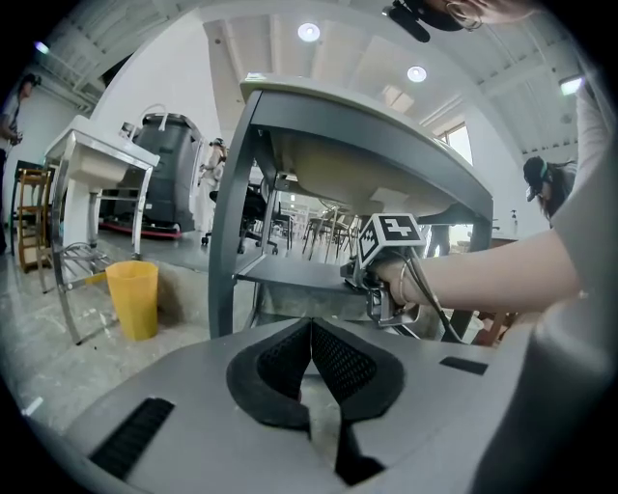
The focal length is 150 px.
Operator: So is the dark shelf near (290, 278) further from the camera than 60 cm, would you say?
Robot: no
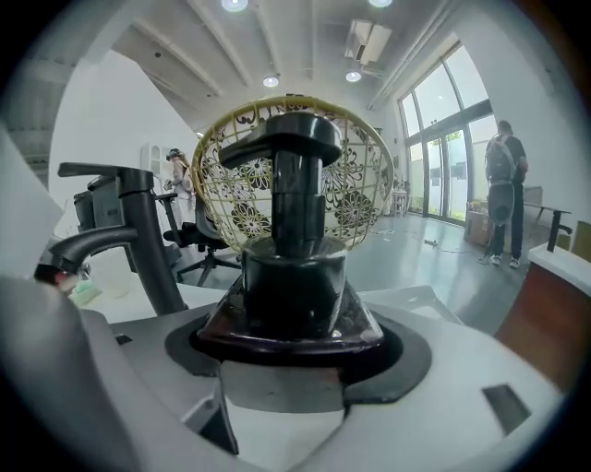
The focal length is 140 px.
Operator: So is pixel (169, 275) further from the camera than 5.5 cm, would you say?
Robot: yes
